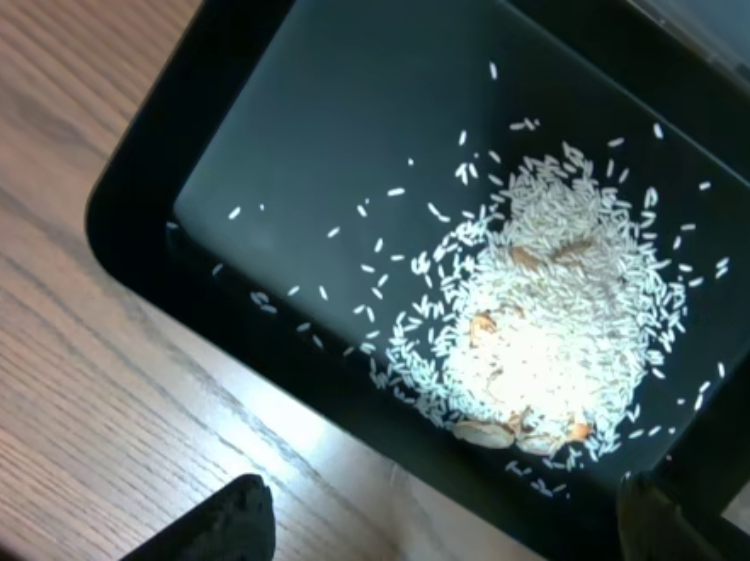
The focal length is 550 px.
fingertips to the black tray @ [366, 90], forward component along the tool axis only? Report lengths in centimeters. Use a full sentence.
Along where the gripper points, the separation between its tips and the black tray @ [366, 90] is 17.9 centimeters.
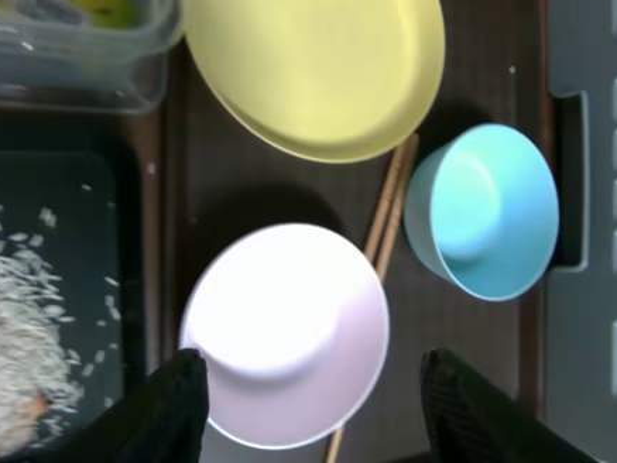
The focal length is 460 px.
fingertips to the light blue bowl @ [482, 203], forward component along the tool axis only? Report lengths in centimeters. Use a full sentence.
Along where the gripper points, the separation between its tips and the light blue bowl @ [482, 203] is 26.0 centimeters.
